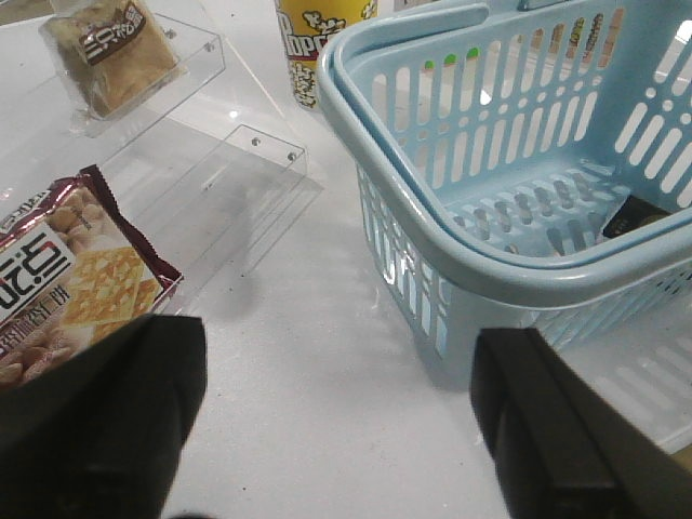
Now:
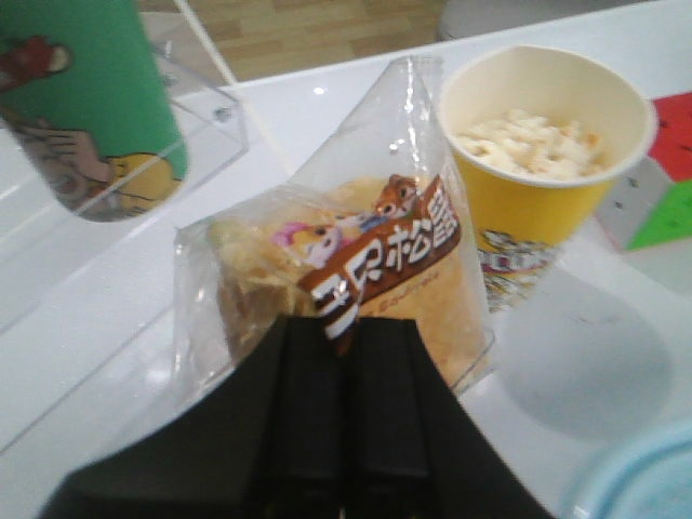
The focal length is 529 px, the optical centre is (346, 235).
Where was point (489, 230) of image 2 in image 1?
[307, 12]
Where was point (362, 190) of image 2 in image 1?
out of view
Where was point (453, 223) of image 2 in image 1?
moved
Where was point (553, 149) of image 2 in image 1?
out of view
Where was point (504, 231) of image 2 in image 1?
[316, 10]
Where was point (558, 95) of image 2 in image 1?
out of view
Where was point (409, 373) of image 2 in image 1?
on the gripper
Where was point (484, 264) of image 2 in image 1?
[314, 50]
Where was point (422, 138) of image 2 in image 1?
out of view
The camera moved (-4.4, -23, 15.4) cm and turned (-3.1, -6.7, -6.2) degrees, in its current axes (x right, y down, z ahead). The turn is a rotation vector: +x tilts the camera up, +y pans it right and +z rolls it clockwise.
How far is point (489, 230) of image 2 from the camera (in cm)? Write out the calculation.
Match in image 1: (307, 12)
Lens distortion: small
Without the rotation = (307, 12) rotated by (3.1, 6.7, 6.2) degrees = (395, -22)
Parallax in y = -22 - 230 = -252 px
Pixels from centre = -22 - 235 = -257 px
Depth = (focal length * move down - pixels from centre * move ahead) / parallax = (529 * (-23) - (-257) * 15.4) / (-252) = (-12167 - (-3957.8)) / (-252) = -8209.2 / (-252) = 32.6 cm
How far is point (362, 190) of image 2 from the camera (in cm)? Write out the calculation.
Match in image 1: out of view, so can't triangulate
Depth: about 15.0 cm
